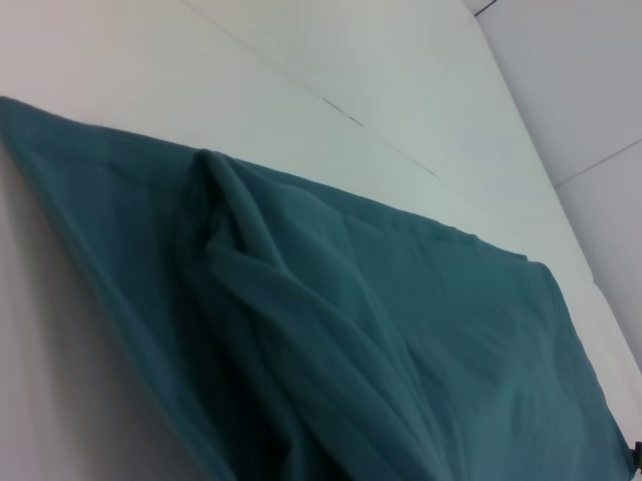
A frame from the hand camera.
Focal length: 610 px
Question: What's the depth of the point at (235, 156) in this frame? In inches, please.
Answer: 12.9 inches

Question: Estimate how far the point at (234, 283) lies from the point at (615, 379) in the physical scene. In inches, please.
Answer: 24.2 inches

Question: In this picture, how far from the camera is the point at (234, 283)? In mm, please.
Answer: 237 millimeters

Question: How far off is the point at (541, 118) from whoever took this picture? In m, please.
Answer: 1.032 meters

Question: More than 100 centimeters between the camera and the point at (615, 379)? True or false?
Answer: false

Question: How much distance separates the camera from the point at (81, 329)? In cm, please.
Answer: 20.7 centimeters

